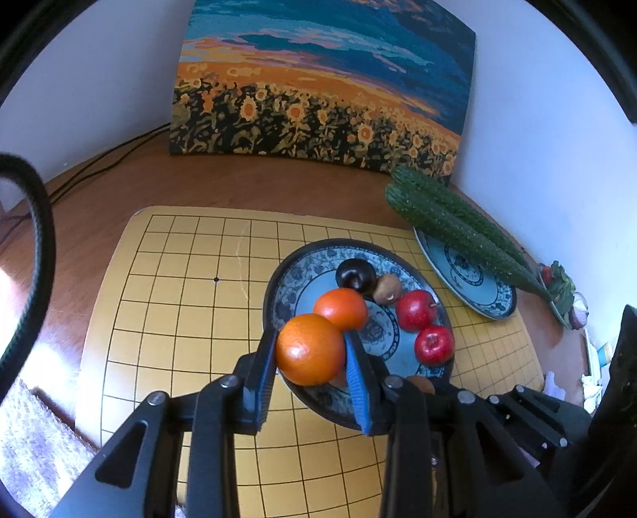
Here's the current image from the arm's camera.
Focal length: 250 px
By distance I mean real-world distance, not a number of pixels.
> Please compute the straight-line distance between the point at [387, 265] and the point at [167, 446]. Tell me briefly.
roughly 7.9 inches
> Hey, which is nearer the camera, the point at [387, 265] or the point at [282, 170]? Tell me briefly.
The point at [387, 265] is closest.
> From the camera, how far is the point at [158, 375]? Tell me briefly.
The camera is 4.5 inches from the point at [158, 375].
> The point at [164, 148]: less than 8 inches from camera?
No
